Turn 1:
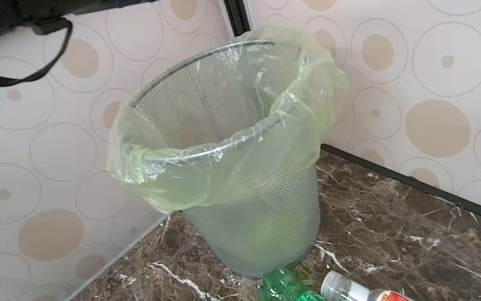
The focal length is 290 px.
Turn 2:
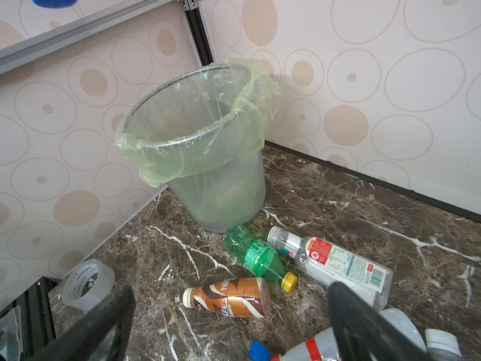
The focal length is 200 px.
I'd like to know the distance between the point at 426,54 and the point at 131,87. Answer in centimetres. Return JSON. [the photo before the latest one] {"estimate_cm": 52.6}
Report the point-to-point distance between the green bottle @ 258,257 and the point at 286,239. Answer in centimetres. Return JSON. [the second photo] {"estimate_cm": 6.6}
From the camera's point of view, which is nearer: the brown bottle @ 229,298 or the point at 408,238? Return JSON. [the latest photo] {"estimate": "brown bottle @ 229,298"}
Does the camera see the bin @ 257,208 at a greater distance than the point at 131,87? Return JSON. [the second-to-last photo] {"estimate": false}
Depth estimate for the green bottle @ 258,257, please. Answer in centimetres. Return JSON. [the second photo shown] {"estimate_cm": 38.0}
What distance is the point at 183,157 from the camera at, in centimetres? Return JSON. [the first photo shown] {"estimate_cm": 29.8}
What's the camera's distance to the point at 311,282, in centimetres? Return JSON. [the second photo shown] {"estimate_cm": 39.1}
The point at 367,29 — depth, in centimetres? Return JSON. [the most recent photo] {"estimate_cm": 36.8}
